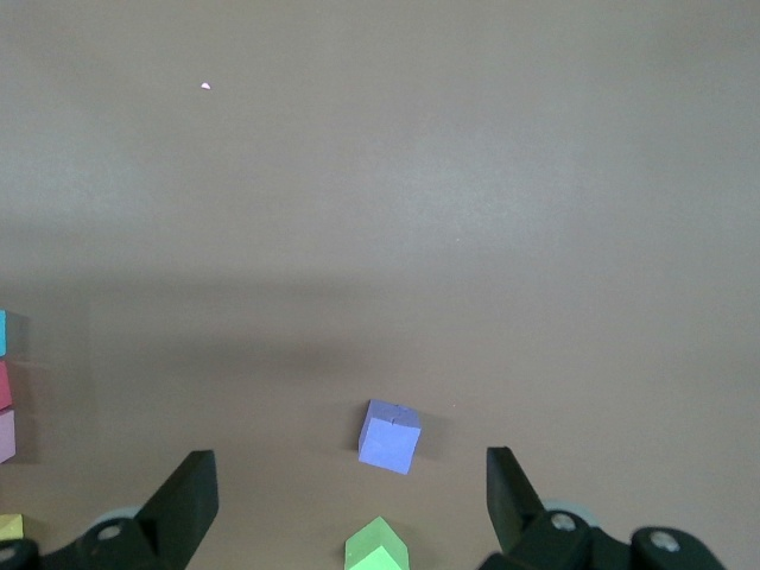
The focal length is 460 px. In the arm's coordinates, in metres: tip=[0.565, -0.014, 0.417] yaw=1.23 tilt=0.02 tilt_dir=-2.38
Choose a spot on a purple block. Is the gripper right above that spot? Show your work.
Purple block: pixel (392, 428)
Going straight down, the gripper lands at: (377, 298)
Gap right in the picture ≈ 0.017 m
Gap up in the picture ≈ -0.147 m
Picture right, in the arm's axes = (cos(yaw), sin(yaw)) = (cos(1.23), sin(1.23)) = (0.334, 0.942)
Picture up, in the arm's axes = (-sin(yaw), cos(yaw)) = (-0.942, 0.334)
Move = gap right × picture right + gap up × picture up = 0.017 × (0.334, 0.942) + (-0.147) × (-0.942, 0.334) = (0.144, -0.033) m
Goal = tip + move = (0.565, -0.014) + (0.144, -0.033) = (0.709, -0.047) m
Distance to move = √(0.144² + (-0.033)²) = 0.148 m
Lined up (within 0.02 m)? 0.148 ≥ 0.02, so no
